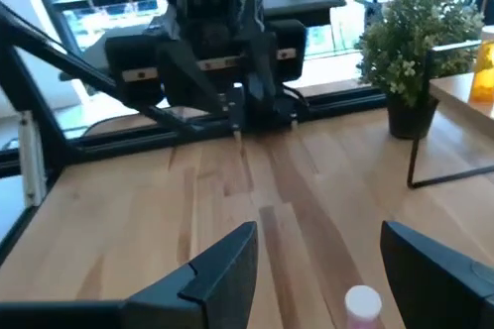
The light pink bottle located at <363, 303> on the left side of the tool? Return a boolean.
False
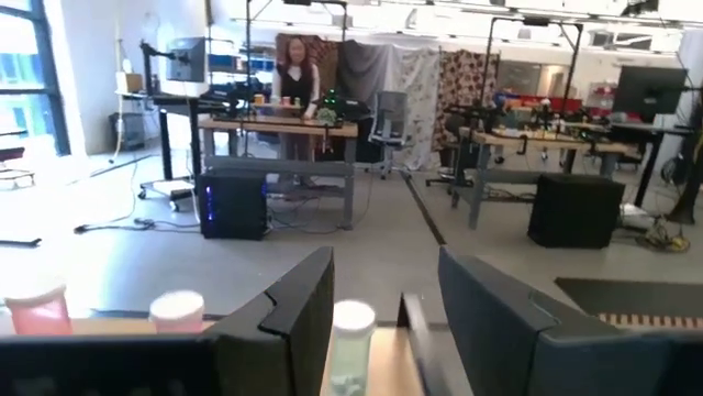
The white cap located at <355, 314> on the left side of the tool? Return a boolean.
True
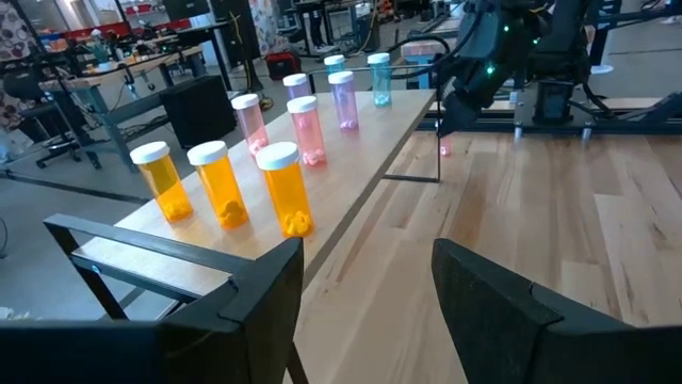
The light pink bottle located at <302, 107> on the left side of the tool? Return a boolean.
True
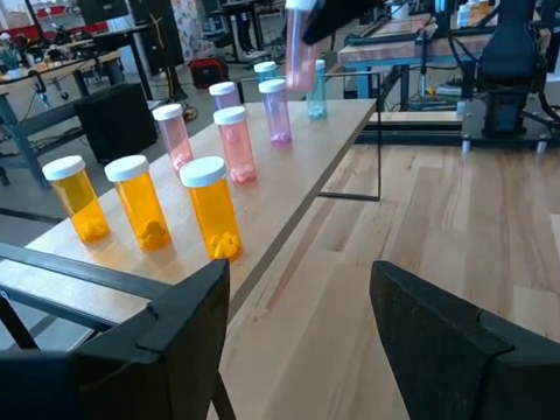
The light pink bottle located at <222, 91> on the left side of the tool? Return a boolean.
True
